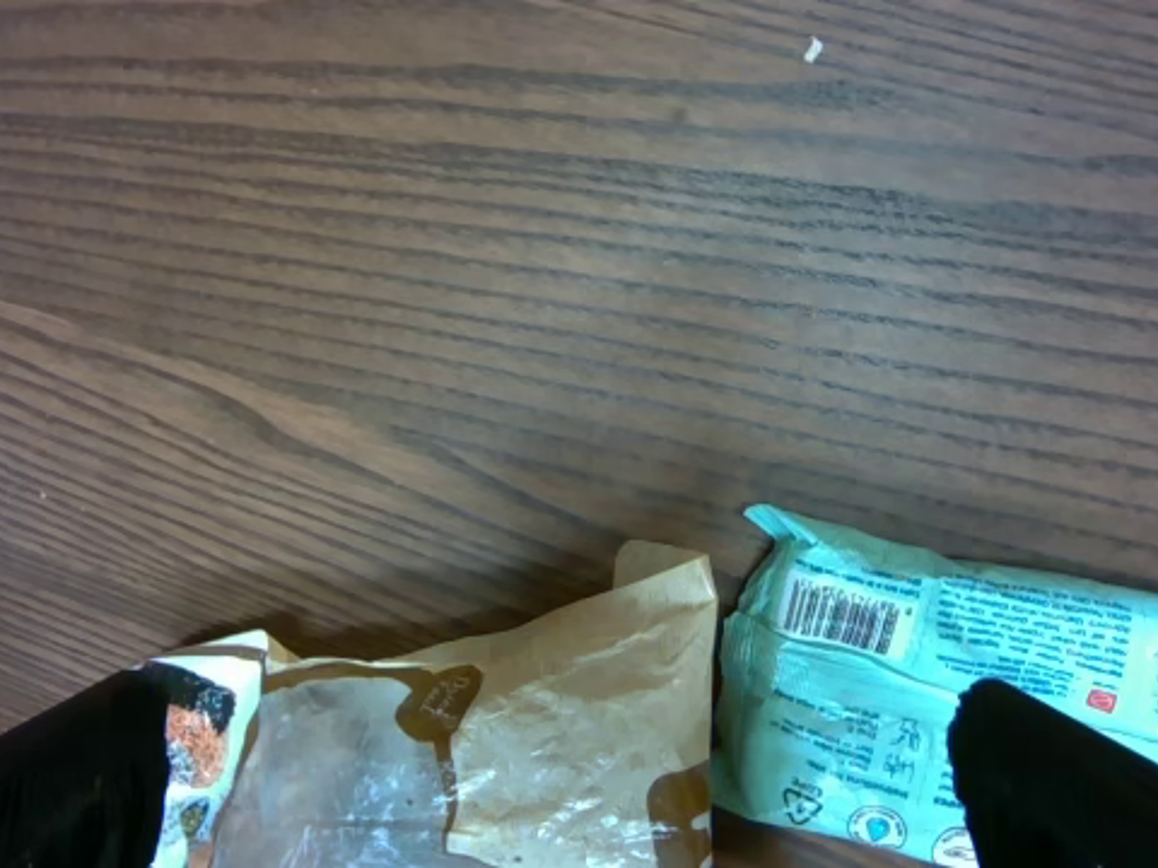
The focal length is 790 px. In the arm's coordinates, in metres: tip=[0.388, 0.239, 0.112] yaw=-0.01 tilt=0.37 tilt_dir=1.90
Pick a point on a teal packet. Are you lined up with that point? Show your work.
Teal packet: pixel (872, 625)
Spot straight below the gripper: (636, 524)
Offset right in the picture ≈ 0.056 m
Offset up in the picture ≈ -0.017 m
Picture right, in the arm's axes = (cos(yaw), sin(yaw)) = (cos(-0.01), sin(-0.01)) = (1.000, -0.010)
Picture up, in the arm's axes = (-sin(yaw), cos(yaw)) = (0.010, 1.000)
Move = offset right × picture right + offset up × picture up = 0.056 × (1.000, -0.010) + (-0.017) × (0.010, 1.000) = (0.056, -0.018) m
Target = tip + move = (0.388, 0.239) + (0.056, -0.018) = (0.444, 0.221) m
Length of the move = √(0.056² + (-0.018)²) = 0.059 m
Lined up (within 0.02 m)? 0.059 ≥ 0.02, so no
